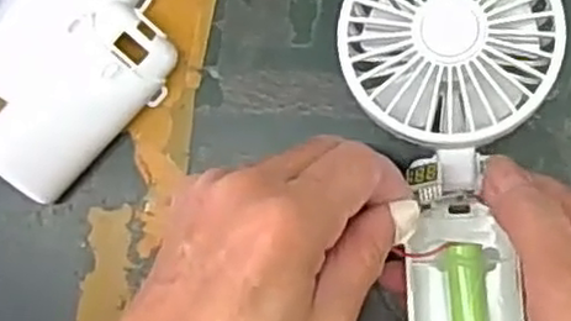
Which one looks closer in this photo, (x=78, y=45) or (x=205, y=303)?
(x=205, y=303)

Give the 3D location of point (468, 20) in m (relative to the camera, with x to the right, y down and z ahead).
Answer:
(0.072, -0.055, 0.322)

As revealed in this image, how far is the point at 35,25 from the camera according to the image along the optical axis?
0.371 m

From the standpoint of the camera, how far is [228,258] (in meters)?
0.271

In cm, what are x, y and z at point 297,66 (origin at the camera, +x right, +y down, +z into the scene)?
(0.6, -4.3, 37.9)

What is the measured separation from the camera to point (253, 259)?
266 mm

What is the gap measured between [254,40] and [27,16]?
101 mm

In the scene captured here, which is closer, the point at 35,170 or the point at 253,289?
the point at 253,289

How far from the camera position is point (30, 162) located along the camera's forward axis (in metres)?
0.372

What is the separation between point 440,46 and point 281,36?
0.085 meters

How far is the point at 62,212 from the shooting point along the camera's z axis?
387mm

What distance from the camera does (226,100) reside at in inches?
15.02

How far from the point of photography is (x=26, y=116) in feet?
1.218

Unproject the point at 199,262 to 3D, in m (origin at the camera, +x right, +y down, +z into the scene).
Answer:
(-0.029, 0.034, 0.278)

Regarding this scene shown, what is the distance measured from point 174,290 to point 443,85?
133 millimetres

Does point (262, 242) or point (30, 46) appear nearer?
point (262, 242)

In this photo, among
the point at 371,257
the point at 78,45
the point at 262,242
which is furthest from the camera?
the point at 78,45

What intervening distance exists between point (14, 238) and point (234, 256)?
16.4 cm

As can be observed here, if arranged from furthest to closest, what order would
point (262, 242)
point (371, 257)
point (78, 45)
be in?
point (78, 45) > point (371, 257) > point (262, 242)

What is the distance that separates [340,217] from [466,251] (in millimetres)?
80

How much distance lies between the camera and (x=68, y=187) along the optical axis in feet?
1.256

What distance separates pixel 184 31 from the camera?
384 millimetres

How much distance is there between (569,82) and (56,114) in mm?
226
